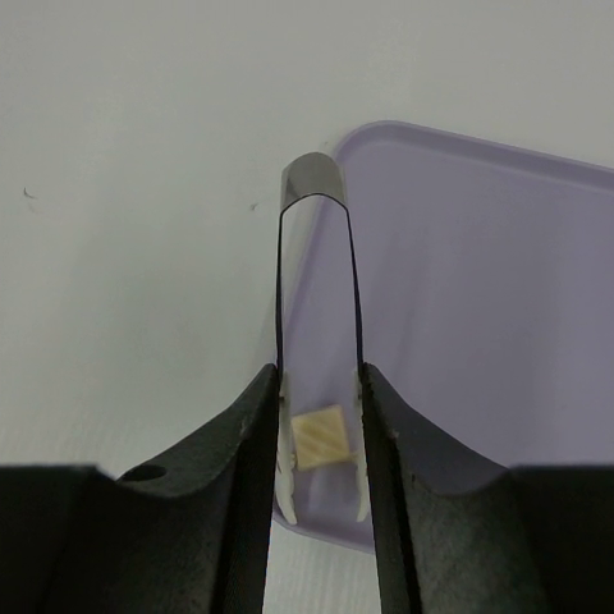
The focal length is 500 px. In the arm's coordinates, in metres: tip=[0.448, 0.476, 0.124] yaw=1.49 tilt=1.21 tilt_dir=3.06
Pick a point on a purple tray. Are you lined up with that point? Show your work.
Purple tray: at (549, 297)
Going straight down, the gripper lands at: (321, 417)
Error right in the image ≈ 0.120 m
Error up in the image ≈ 0.063 m
Image right, in the arm's axes = (cos(yaw), sin(yaw)) = (cos(1.49), sin(1.49)) = (0.081, 0.997)
Image up, in the arm's axes = (-sin(yaw), cos(yaw)) = (-0.997, 0.081)
Move = error right × image right + error up × image up = 0.120 × (0.081, 0.997) + 0.063 × (-0.997, 0.081) = (-0.053, 0.125) m
New position = tip + move = (0.448, 0.476) + (-0.053, 0.125) = (0.395, 0.601) m
Length of the move = √((-0.053)² + 0.125²) = 0.136 m
Lined up (within 0.02 m)? 0.136 ≥ 0.02, so no
